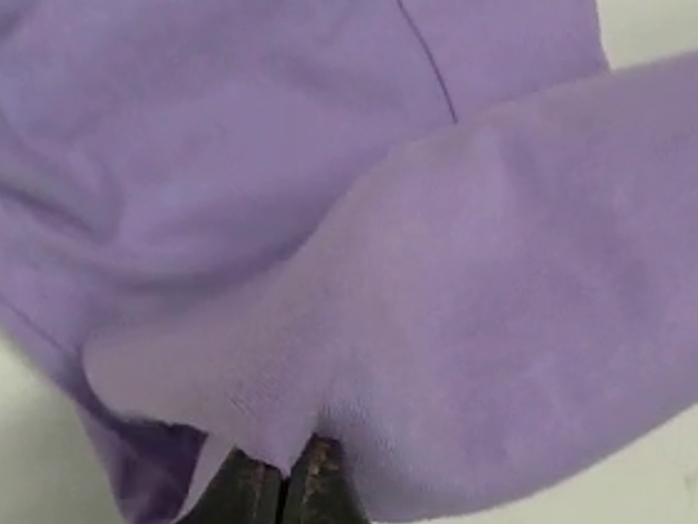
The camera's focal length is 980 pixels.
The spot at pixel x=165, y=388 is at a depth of 24.6 cm.
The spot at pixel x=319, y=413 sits 14.1 cm from the camera.
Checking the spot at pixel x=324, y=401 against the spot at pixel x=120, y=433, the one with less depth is the spot at pixel x=324, y=401.
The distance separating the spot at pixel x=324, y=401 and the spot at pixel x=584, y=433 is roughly 4.9 cm.
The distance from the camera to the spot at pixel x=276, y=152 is 32.7 cm.
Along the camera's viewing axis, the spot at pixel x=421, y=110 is 34.6 cm out.
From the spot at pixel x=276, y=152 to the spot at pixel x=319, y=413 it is 19.6 cm.
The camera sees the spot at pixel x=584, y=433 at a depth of 16.4 cm.
